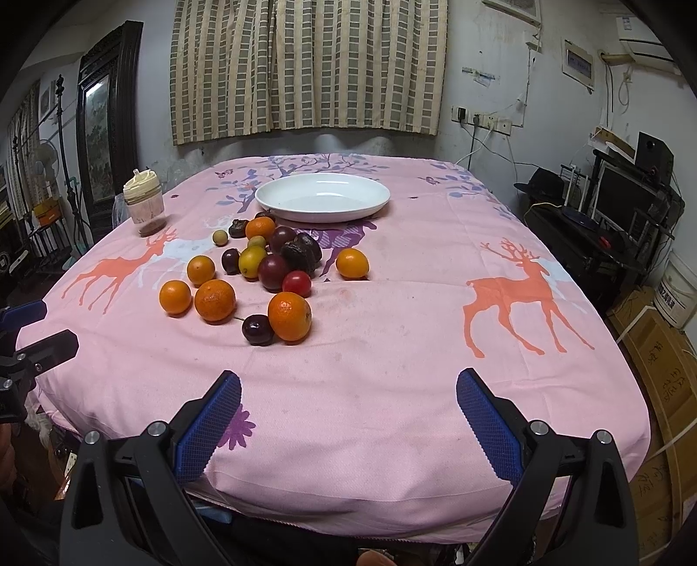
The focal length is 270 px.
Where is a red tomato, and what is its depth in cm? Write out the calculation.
Location: (299, 284)
Opposite edges: (284, 278), (311, 286)
Size in pixels = √((311 - 284)² + (286 - 278)²) = 28 px
Real size ≈ 3.0 cm
Depth = focal length · real size / size in pixels = 270 · 3.0 / 28 = 28.9 cm
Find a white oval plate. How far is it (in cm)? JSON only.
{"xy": [308, 197], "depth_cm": 52.1}
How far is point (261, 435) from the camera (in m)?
0.153
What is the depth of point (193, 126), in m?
1.055
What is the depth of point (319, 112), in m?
1.060
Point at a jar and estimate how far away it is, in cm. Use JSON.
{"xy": [143, 199], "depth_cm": 37.4}
